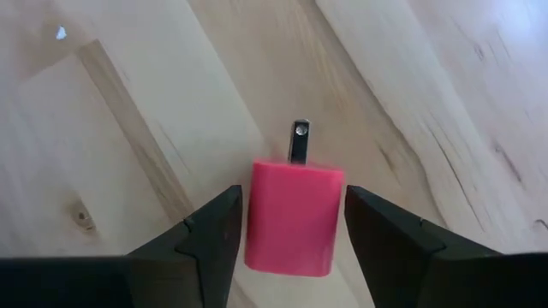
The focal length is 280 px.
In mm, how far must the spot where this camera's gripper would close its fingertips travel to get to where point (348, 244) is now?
40

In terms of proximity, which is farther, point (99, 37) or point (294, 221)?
point (99, 37)

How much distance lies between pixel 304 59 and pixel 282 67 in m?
0.01

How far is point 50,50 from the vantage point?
126 mm

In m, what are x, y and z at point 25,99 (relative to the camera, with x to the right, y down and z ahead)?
(-0.113, -0.024, 0.126)

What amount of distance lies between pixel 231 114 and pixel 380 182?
75 mm

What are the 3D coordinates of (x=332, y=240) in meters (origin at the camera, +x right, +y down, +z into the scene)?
(0.022, 0.033, 0.104)

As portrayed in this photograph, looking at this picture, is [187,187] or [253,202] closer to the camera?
[253,202]

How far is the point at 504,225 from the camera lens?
129 mm

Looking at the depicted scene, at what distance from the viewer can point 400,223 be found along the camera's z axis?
0.240 ft

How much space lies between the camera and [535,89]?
0.419 feet

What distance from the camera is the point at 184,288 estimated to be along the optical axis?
0.172 feet

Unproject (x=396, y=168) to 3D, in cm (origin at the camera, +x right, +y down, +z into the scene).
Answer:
(5.7, 0.8, 12.8)

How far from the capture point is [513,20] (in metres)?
0.13

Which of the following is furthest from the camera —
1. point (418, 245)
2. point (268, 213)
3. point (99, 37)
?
point (99, 37)

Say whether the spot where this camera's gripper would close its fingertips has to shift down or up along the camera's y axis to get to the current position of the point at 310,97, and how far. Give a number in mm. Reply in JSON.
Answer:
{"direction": "up", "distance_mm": 43}

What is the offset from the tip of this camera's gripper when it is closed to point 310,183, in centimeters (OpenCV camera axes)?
(0.3, -0.7, -0.8)

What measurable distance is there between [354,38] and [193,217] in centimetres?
10.4

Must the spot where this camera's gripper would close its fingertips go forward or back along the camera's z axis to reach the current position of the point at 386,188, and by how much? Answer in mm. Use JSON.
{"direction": "forward", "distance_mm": 19}

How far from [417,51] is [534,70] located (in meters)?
0.06

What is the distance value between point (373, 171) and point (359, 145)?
14 mm

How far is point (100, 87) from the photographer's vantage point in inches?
4.97

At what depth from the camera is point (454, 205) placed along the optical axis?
12.9cm

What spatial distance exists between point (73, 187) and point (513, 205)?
0.672 ft

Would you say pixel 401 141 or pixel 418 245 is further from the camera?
pixel 401 141

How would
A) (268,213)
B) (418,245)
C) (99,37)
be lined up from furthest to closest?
1. (99,37)
2. (268,213)
3. (418,245)

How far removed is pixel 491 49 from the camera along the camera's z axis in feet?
0.42
